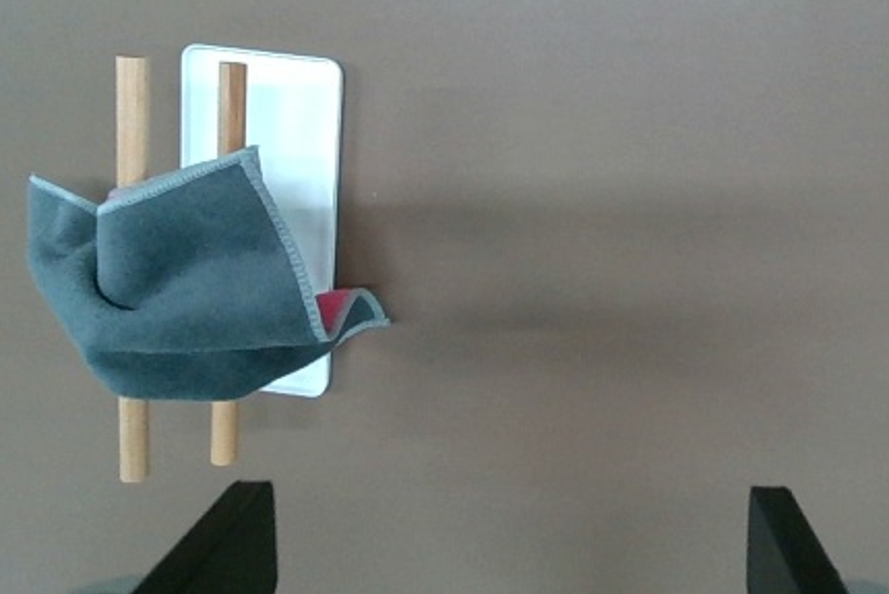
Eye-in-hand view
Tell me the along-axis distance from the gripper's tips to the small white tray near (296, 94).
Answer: around 0.382 m
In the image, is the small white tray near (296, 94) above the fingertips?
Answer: yes
